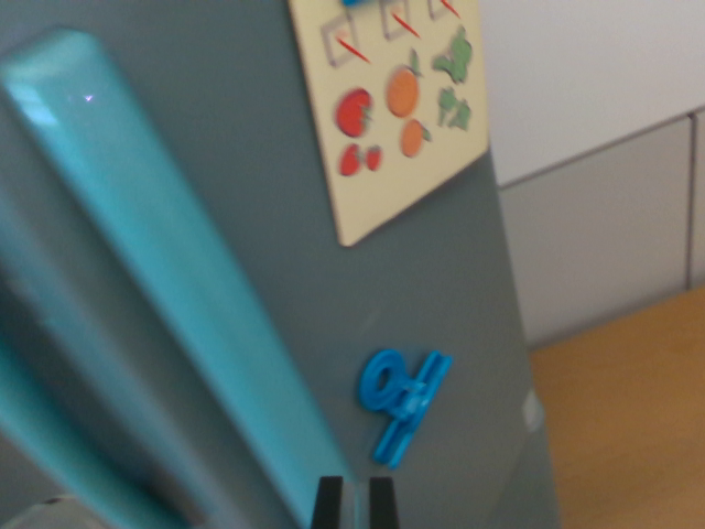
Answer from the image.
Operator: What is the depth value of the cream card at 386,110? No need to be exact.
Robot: The cream card at 386,110 sits about 22 cm away.
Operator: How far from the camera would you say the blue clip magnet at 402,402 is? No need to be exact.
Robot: Estimated at 26 cm.
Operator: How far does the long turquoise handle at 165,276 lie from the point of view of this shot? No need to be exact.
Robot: Depth: 15 cm.
